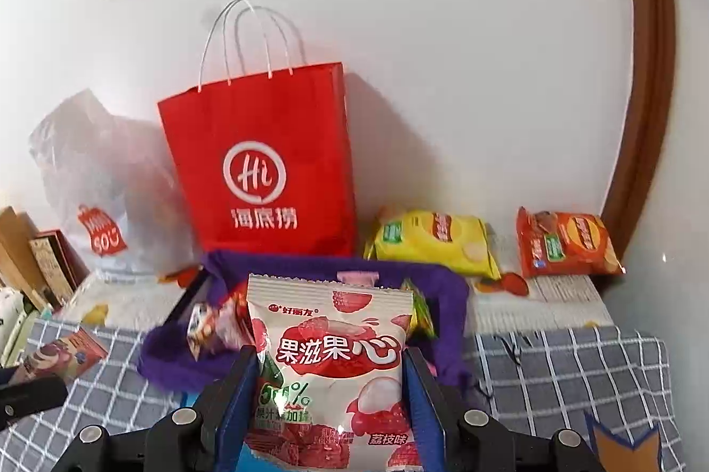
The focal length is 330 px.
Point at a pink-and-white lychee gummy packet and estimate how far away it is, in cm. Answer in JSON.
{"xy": [330, 377], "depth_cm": 10.1}
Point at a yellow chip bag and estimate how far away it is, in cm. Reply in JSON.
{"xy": [436, 244], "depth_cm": 43.0}
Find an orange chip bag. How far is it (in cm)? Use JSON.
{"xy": [570, 244], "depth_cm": 40.1}
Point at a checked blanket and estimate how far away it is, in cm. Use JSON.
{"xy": [538, 388], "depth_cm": 28.1}
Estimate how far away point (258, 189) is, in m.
0.401
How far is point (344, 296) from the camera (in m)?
0.123
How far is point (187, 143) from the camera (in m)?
0.366
